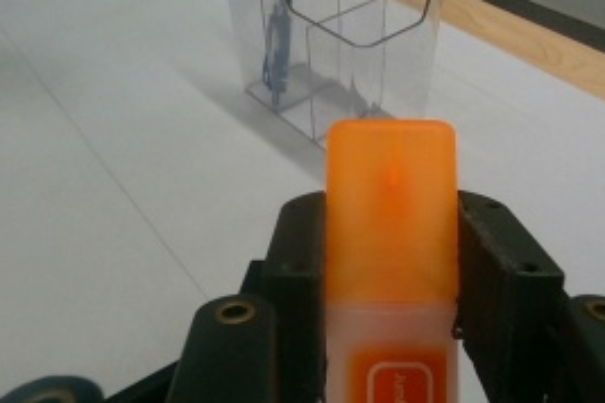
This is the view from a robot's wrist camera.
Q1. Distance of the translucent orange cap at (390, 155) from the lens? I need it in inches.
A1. 3.8 inches.

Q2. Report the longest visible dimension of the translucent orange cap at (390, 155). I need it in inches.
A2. 1.4 inches.

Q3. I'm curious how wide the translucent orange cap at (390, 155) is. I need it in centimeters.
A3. 2.5 centimeters.

